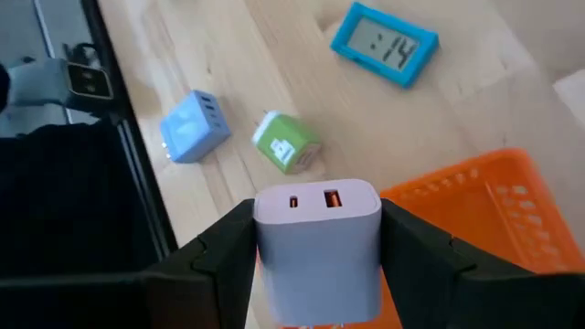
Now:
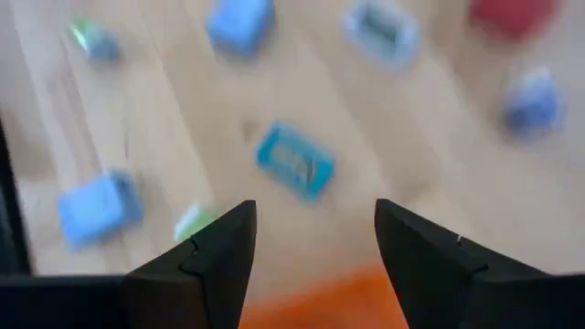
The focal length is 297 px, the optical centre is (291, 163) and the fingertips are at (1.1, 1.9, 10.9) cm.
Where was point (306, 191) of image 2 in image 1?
[400, 78]
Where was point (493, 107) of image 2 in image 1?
out of view
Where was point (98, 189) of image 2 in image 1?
[187, 107]
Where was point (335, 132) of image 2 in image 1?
out of view
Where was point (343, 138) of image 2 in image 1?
out of view
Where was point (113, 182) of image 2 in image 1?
[197, 99]
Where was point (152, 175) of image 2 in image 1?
[233, 92]
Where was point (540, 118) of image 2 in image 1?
out of view
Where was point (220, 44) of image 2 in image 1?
out of view
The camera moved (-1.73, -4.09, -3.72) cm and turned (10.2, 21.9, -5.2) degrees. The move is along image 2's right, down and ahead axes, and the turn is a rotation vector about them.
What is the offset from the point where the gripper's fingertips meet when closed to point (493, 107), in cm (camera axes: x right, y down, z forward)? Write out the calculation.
Match in image 1: out of view, so can't triangulate
Depth by eye ≈ 25.1 cm
Right of the camera = (x - centre x) * depth / focal length = (493 - 291) * 25.1 / 297 = 17.1 cm
Down from the camera = (y - centre y) * depth / focal length = (107 - 163) * 25.1 / 297 = -4.7 cm
Offset = (right, down, depth) - fingertips = (17.1, -4.7, 25.1) - (1.1, 1.9, 10.9) = (16.0, -6.6, 14.2) cm
If I closed now, would that point be between the fingertips? no
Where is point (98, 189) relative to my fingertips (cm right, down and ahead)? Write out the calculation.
Match in image 1: (187, 107)
Lens distortion: small
Corrected for the turn = (187, 107) rotated by (-10.2, -21.9, 5.2) degrees = (41, 137)
Parallax in x = 41 - 98 = -57 px
Pixels from centre = 41 - 291 = -250 px
Depth = (focal length * move right - pixels from centre * move ahead) / parallax = (297 * (-1.73) - (-250) * (-3.72)) / (-57) = (-513.81 - 930) / (-57) = -1443.81 / (-57) = 25.3 cm
Right of the camera ≈ -16.6 cm
Down from the camera ≈ 2.3 cm
Offset = (right, down, depth) - fingertips = (-16.6, 2.3, 25.3) - (1.1, 1.9, 10.9) = (-17.7, 0.4, 14.4) cm
If I closed now, would that point be between the fingertips? no
